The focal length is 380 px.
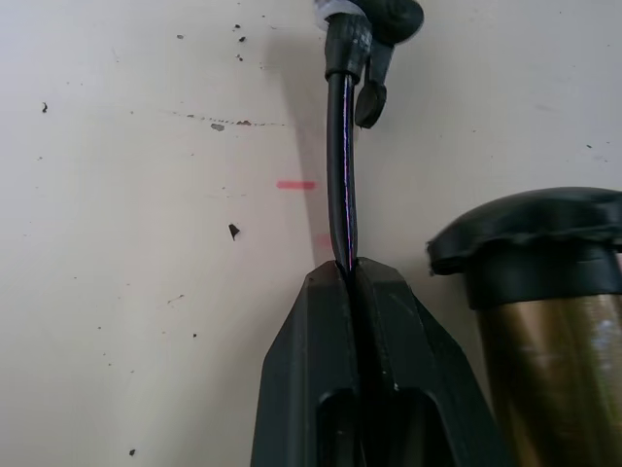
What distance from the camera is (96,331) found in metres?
0.092

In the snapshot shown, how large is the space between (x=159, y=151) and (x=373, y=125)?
0.205ft

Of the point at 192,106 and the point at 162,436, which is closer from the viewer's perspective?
the point at 162,436

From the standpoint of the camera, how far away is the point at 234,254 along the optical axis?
0.102 meters

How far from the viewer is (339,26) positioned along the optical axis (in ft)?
0.326

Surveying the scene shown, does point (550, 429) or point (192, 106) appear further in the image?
point (192, 106)

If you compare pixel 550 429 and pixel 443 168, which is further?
pixel 443 168

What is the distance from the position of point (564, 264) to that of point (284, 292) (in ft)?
0.206

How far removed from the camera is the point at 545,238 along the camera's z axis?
0.254 ft

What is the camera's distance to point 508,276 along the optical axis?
3.22 inches

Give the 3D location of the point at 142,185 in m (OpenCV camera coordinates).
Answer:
(-0.048, -0.014, 0.107)

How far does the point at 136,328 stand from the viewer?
0.306 ft

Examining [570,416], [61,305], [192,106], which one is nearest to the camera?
[570,416]

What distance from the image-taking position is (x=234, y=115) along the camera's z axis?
0.117 metres

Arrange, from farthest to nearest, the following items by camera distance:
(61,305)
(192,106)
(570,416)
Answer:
(192,106), (61,305), (570,416)

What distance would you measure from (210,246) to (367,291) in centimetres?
4.6

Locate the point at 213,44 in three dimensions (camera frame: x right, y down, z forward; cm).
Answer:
(-3.4, -6.3, 12.6)

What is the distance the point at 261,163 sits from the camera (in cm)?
11.3

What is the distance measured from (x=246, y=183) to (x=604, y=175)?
0.362ft

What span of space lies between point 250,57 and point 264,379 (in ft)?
0.337

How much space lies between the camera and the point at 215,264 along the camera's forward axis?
0.331 ft

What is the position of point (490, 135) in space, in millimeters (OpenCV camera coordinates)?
(55, -32, 120)

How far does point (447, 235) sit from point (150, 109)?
0.093 m
